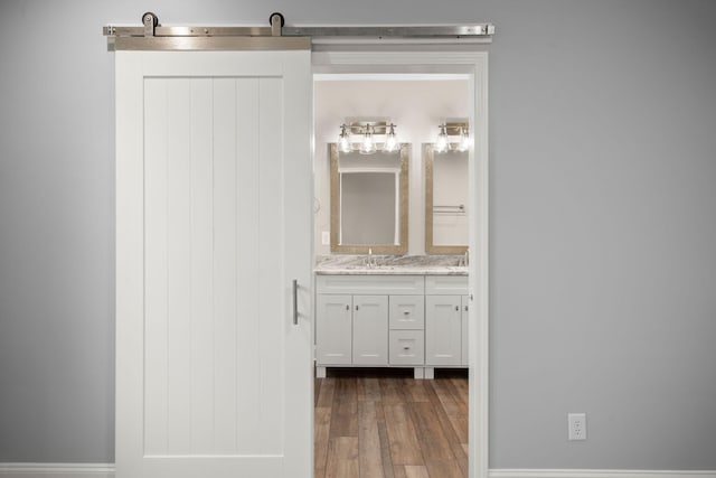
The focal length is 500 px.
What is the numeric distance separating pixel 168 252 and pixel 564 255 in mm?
1766

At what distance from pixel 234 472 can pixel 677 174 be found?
2378 millimetres

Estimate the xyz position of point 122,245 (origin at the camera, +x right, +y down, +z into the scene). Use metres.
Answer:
(-1.03, 0.03, 2.20)

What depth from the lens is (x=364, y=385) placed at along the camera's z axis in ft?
13.1

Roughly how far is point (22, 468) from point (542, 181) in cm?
268

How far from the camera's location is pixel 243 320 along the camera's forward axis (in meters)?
2.20

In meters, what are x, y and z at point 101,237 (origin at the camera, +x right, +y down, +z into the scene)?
(-1.16, -0.01, 2.27)

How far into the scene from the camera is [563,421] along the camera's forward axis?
89.3 inches

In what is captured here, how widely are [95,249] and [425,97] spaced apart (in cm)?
318

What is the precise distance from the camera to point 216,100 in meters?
2.18

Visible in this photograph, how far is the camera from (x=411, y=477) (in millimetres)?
2484

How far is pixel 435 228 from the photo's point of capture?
4.53m

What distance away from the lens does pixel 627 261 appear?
7.43ft

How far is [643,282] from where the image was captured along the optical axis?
226 cm

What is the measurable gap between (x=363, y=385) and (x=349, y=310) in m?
0.60

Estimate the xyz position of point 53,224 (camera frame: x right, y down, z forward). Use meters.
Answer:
(-1.38, -0.07, 2.27)

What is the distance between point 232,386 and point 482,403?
1118 mm

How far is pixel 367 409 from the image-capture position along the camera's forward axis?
3.46 meters
